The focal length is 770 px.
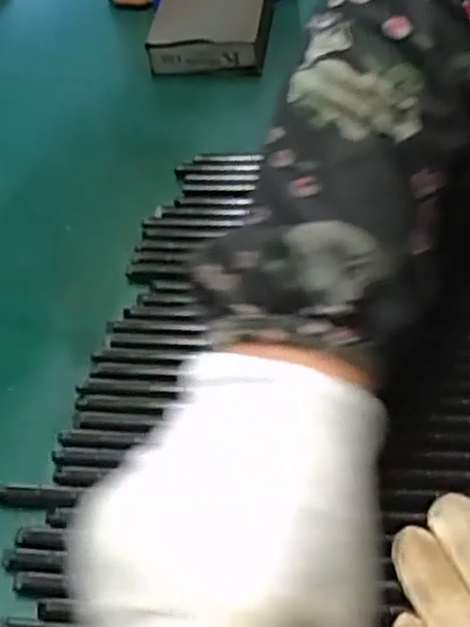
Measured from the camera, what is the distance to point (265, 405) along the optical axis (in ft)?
0.763

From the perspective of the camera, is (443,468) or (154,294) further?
(154,294)

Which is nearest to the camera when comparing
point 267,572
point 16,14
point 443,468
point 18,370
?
point 267,572

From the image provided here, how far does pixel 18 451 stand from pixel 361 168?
6.92 inches

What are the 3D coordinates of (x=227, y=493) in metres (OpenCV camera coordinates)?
(-0.002, 0.050, 0.220)

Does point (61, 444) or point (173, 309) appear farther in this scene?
point (173, 309)

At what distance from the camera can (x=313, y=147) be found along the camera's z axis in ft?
0.844

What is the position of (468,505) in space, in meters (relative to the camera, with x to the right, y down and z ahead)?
(0.080, 0.065, 0.267)

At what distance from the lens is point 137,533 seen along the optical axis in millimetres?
223

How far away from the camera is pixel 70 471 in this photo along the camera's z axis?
301 millimetres

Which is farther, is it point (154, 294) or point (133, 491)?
point (154, 294)

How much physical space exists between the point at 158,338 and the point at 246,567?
0.151m

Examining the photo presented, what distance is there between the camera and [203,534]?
21.4cm

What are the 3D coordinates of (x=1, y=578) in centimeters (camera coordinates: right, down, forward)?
(-8.3, 9.4, 28.2)

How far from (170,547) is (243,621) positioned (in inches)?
1.22

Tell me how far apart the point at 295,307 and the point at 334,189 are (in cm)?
4.4

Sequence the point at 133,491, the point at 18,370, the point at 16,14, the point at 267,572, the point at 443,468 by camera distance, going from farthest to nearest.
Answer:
the point at 16,14
the point at 18,370
the point at 443,468
the point at 133,491
the point at 267,572

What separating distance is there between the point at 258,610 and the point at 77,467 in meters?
0.127

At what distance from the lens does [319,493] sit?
214 millimetres

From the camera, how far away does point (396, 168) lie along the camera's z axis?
0.817 feet

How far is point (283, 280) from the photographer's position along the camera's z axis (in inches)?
9.59

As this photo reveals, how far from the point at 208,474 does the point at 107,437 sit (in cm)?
9.0

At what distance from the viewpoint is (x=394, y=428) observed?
11.72 inches
